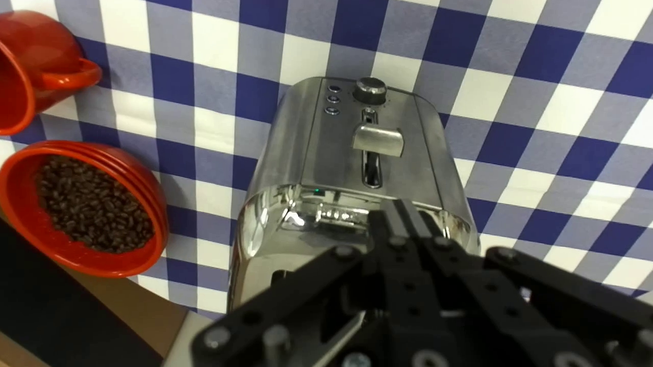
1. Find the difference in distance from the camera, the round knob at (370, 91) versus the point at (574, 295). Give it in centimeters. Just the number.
18.5
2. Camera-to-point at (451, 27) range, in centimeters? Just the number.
31.0
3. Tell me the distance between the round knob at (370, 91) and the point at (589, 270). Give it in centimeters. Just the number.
35.4
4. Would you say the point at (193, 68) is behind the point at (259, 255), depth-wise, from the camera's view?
Yes
